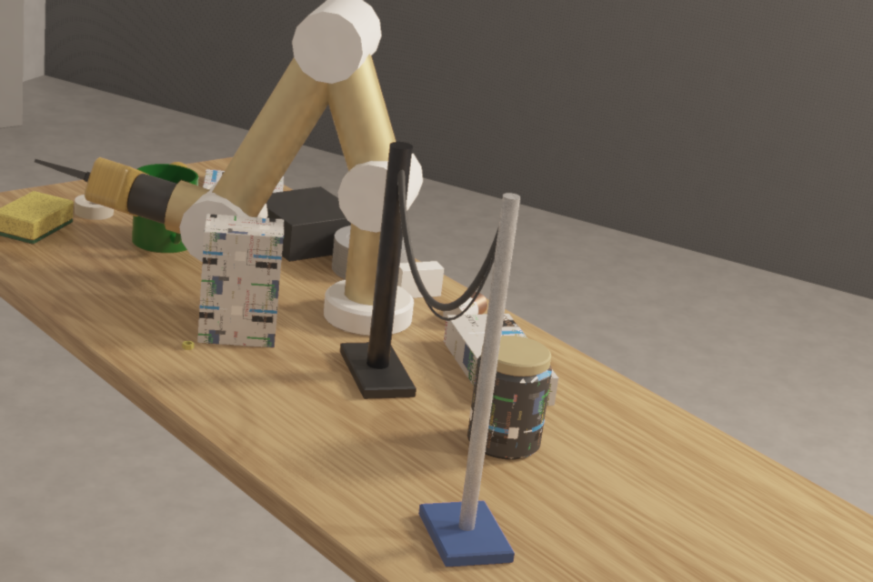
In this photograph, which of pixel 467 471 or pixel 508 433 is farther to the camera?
pixel 508 433

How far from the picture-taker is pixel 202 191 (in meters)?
2.174

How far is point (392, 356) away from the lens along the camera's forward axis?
2.074 m

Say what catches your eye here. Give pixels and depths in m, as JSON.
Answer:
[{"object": "box", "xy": [240, 280], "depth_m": 2.053}, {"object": "jar", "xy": [516, 398], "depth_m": 1.857}]

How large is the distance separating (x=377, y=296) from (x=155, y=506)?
4.483 ft

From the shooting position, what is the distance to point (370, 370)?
6.666ft

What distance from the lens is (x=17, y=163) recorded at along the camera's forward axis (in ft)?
15.965

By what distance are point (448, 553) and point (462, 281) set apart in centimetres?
276.3

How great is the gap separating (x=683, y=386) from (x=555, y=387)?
2003 millimetres

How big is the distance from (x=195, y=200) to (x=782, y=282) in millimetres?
2822

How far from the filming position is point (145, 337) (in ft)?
6.826

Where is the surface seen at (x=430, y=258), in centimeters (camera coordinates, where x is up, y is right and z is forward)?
(8.9, -1.6, 454.0)

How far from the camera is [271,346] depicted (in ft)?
6.867

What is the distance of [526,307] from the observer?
4303mm

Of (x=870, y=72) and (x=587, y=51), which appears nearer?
(x=870, y=72)

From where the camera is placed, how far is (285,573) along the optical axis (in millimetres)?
3053

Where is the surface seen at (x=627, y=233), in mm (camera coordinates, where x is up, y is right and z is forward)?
(171, 566, 4893)

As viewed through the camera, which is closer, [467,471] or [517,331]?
[467,471]
